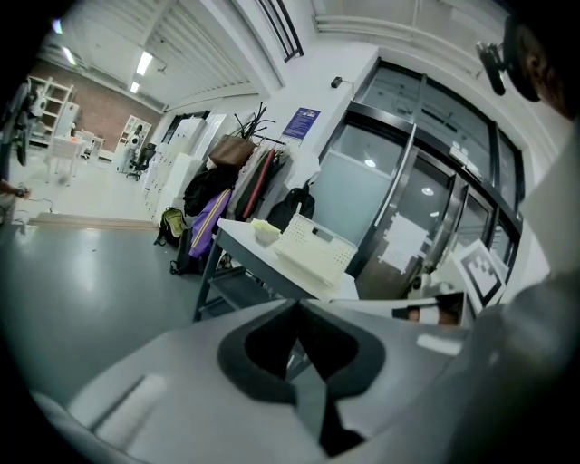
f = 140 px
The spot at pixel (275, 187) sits 1.11 m from the camera.
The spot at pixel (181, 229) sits 1.36 m from the camera.
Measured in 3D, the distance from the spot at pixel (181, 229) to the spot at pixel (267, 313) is 1.85 m.
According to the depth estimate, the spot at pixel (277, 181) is 1.11 m from the camera.
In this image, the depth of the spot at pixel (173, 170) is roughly 1.38 m.
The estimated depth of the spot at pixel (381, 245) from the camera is 1.37 m.
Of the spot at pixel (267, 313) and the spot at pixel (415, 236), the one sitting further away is the spot at pixel (415, 236).
